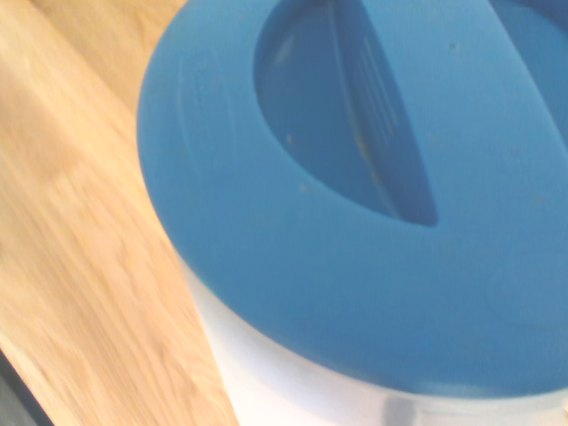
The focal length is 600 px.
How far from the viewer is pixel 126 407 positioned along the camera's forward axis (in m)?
0.475

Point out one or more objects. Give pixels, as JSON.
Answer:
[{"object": "blue lid", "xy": [395, 187]}]

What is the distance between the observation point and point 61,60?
55.2 cm

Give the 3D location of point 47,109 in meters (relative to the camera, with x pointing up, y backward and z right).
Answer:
(0.092, -0.540, -0.210)

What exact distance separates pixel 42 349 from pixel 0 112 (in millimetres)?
213

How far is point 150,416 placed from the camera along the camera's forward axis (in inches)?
18.59

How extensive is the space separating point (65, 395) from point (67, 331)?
0.161 feet

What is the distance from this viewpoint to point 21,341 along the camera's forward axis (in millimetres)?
491

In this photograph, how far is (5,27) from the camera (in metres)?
0.564

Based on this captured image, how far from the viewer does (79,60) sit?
551mm

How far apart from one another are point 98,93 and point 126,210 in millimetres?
113

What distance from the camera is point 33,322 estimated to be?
19.47 inches

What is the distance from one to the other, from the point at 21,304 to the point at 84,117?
0.550 feet

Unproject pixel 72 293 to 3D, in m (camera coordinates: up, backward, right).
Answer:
(-0.066, -0.499, -0.172)

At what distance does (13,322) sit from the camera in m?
0.495
